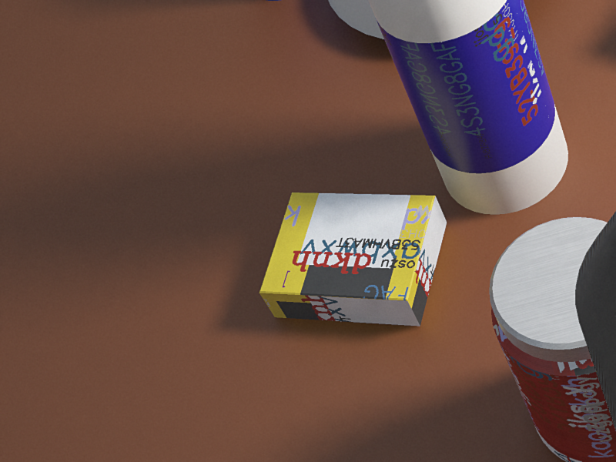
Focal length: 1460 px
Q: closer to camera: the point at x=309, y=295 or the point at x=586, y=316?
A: the point at x=586, y=316
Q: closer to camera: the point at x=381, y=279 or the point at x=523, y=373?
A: the point at x=523, y=373
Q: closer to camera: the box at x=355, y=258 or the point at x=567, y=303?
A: the point at x=567, y=303
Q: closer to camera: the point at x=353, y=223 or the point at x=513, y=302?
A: the point at x=513, y=302
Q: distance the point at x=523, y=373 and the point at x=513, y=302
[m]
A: 0.036 m
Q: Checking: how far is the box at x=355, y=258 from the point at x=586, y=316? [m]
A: 0.327 m
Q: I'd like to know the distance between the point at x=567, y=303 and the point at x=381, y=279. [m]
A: 0.177 m
